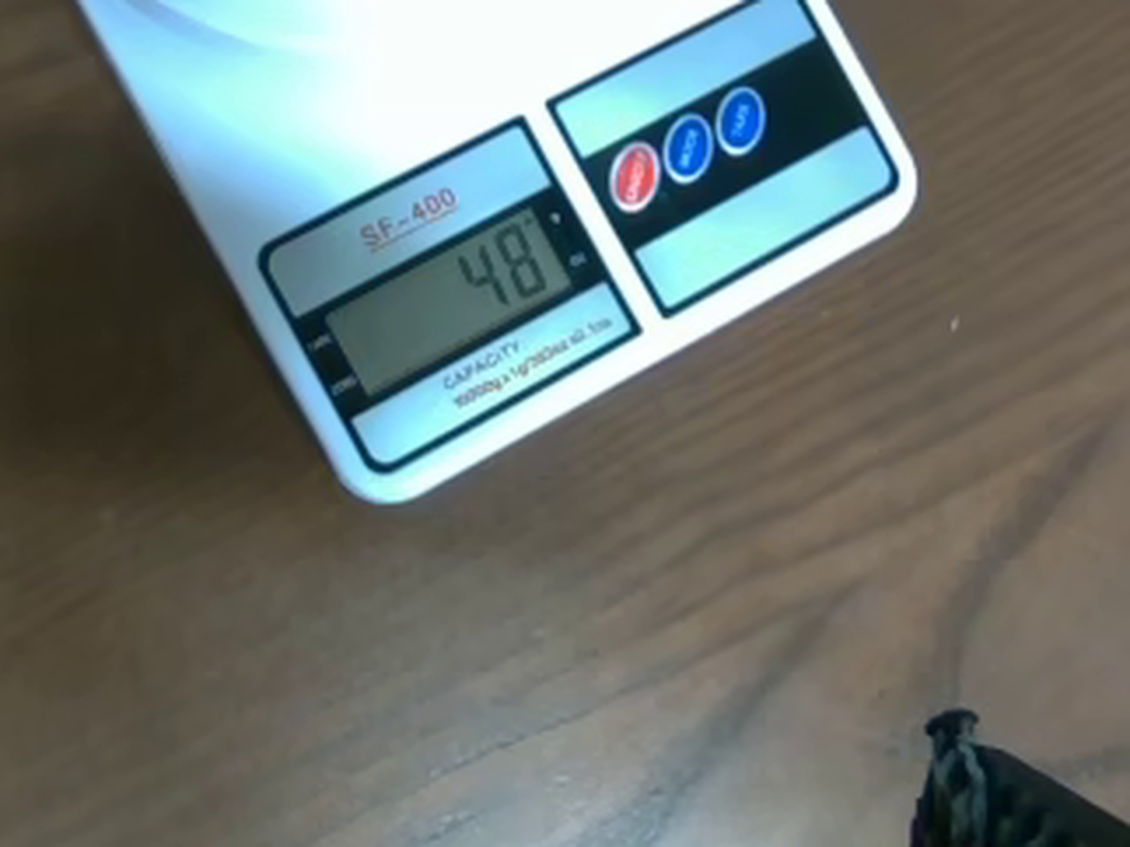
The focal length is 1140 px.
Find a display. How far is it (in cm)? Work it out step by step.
Position in the image: (495, 278)
Edges: (343, 355), (551, 246)
Span in the image = sqrt((551 - 343)^2 + (355 - 246)^2) = 235 px
True span ≈ 5.2 cm
Distance = focal length * true span / span in the image = 1140 * 5.2 / 235 = 25.2 cm
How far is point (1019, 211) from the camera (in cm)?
28.1
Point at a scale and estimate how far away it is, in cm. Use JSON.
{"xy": [512, 110], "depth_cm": 25.2}
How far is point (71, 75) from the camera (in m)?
0.27
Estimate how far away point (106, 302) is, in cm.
26.0
